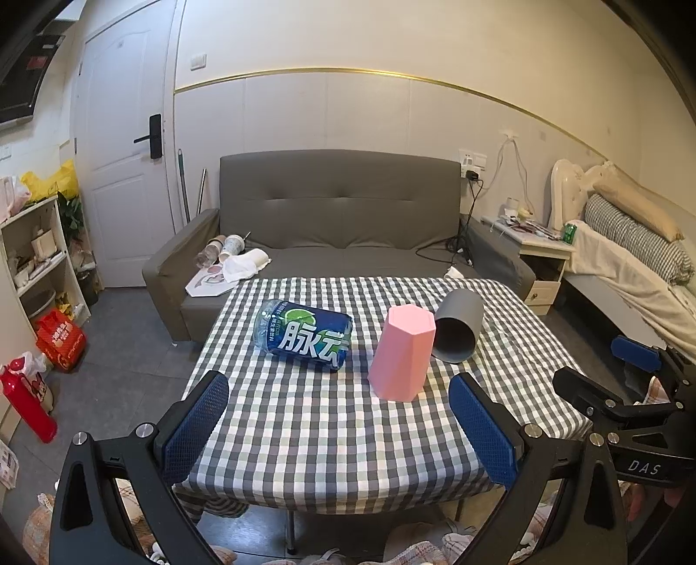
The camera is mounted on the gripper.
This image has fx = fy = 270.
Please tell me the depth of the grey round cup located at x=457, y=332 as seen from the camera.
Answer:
14.5 inches.
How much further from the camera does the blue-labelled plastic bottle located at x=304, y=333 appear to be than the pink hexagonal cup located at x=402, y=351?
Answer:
1.8 inches.
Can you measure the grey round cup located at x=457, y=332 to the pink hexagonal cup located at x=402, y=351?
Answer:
6.5 inches.
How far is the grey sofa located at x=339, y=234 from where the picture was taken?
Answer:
47.2 inches.
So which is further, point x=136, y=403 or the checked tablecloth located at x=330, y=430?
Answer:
Point x=136, y=403.
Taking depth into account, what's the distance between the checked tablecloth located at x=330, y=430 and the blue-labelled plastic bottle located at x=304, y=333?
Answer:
4.3 inches.
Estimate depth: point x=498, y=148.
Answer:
43.7 inches.
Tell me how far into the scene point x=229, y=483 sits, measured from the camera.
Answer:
7.3 inches.
